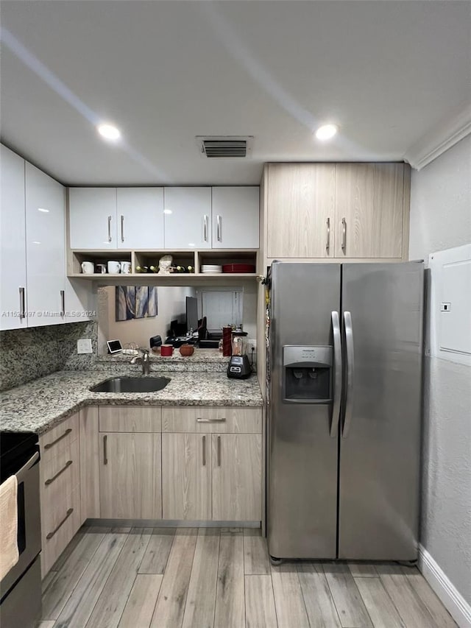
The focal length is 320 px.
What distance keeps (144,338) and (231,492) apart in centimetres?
155

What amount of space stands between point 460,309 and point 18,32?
84.9 inches

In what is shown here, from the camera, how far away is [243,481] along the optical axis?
82.9 inches

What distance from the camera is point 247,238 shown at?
244 cm

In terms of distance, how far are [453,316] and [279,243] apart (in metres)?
1.06

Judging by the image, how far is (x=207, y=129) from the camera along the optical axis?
1687mm

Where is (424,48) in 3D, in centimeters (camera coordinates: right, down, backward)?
(67, -95, -114)

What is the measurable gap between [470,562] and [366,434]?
0.69m

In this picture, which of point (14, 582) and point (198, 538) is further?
point (198, 538)

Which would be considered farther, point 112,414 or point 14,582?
point 112,414

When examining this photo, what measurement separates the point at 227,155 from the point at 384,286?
1.21 meters

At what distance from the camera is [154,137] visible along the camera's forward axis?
175 cm

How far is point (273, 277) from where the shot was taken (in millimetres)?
1828

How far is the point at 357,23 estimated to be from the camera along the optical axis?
3.38ft

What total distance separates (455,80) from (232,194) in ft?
4.79

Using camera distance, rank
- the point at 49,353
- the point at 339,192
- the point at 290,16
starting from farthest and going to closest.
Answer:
1. the point at 49,353
2. the point at 339,192
3. the point at 290,16

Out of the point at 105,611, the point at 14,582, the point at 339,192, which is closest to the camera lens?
the point at 14,582

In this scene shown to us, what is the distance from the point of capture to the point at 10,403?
1.94 metres

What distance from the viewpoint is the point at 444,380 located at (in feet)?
5.64

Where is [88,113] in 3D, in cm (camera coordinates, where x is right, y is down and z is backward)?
(-71, -96, -154)

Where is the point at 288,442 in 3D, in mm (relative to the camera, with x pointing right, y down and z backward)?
(307, 751, -1859)

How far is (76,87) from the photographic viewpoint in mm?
1355

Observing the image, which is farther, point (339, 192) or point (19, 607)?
point (339, 192)
